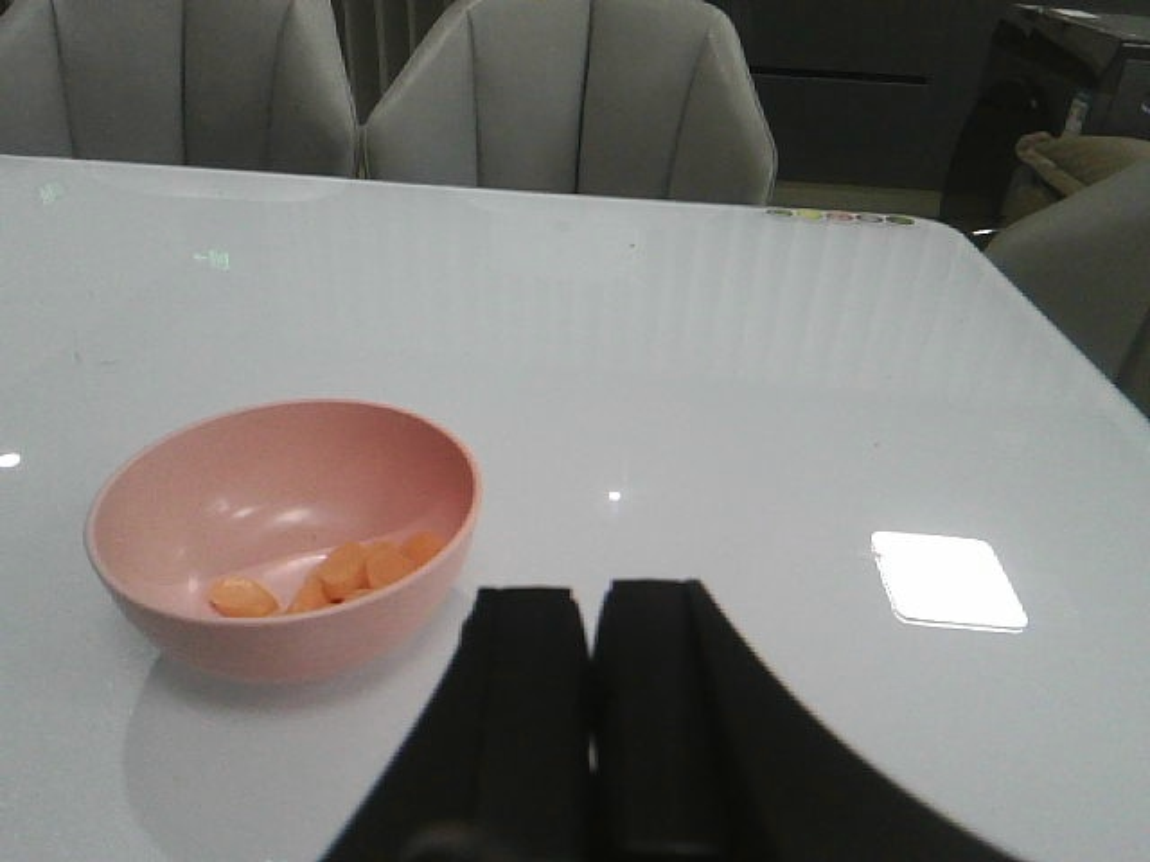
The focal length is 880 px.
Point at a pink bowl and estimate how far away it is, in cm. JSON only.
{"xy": [254, 492], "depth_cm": 37.1}
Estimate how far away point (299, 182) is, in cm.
84.0
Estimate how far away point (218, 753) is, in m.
0.297
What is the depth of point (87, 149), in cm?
110.6
